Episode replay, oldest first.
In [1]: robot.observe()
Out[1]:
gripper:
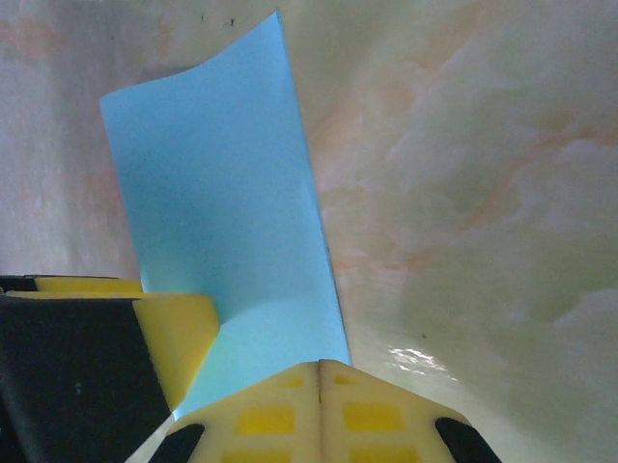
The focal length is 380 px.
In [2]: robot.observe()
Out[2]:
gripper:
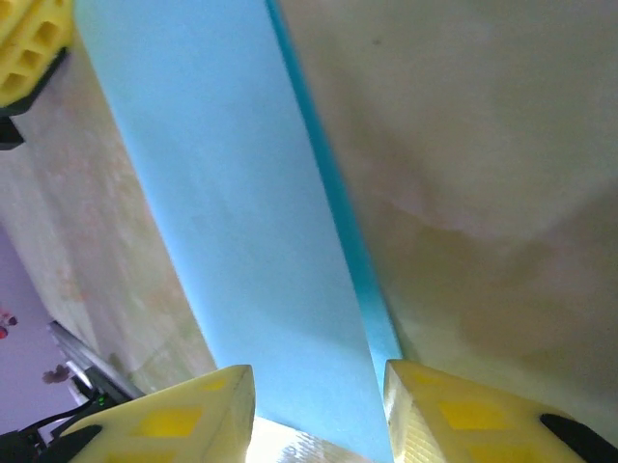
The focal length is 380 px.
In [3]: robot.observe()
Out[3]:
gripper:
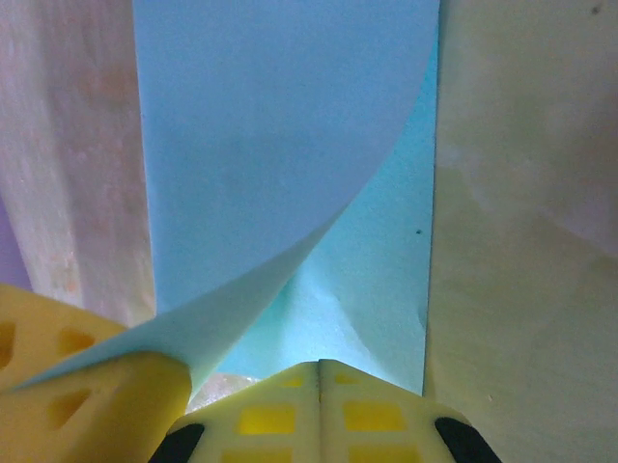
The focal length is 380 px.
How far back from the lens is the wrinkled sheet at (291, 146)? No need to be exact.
10 cm or so.
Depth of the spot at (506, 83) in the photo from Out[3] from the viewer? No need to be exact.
Its depth is about 6 cm.
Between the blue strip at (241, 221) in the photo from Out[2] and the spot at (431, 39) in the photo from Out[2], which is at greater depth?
That's the blue strip at (241, 221) in the photo from Out[2].
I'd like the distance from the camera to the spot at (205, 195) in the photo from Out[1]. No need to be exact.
The spot at (205, 195) in the photo from Out[1] sits about 14 cm away.
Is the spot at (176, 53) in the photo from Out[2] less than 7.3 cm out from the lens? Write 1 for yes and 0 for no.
0
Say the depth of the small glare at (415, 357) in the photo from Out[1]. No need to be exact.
Depth: 10 cm.
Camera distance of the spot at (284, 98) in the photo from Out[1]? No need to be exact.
Around 11 cm.
